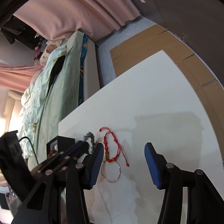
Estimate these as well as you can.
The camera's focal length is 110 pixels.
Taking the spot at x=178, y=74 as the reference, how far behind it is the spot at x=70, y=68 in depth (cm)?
About 49.0cm.

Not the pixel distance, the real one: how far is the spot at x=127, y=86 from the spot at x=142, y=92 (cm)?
About 4.1cm.

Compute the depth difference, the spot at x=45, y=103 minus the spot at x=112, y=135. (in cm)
About 44.7cm.

